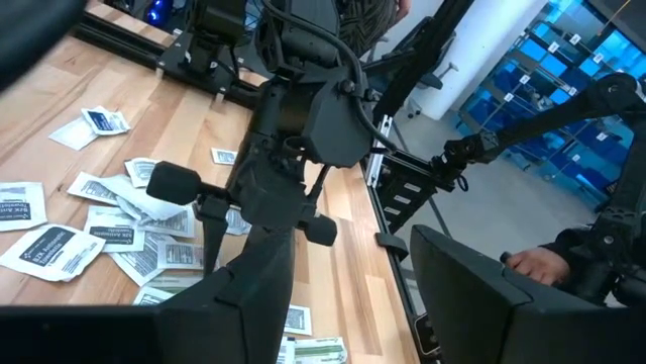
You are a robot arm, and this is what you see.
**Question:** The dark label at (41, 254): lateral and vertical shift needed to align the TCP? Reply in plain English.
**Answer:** Needs 24.9 cm left and 9.2 cm down to point at the dark label at (41, 254).

